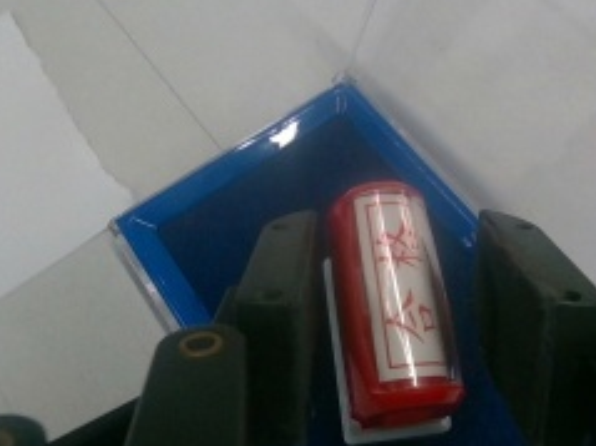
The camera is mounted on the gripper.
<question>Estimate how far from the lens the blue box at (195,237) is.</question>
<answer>15.5 cm</answer>
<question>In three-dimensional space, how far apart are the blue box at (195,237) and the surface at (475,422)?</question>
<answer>8.8 cm</answer>
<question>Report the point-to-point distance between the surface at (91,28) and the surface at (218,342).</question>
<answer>18.2 cm</answer>
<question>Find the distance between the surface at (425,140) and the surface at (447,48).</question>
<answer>4.2 cm</answer>
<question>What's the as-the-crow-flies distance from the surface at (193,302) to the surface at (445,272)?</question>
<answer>6.8 cm</answer>
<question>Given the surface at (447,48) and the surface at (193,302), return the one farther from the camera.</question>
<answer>the surface at (447,48)</answer>
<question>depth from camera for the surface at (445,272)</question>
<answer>14.5 cm</answer>
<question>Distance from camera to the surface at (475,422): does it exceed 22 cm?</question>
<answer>no</answer>
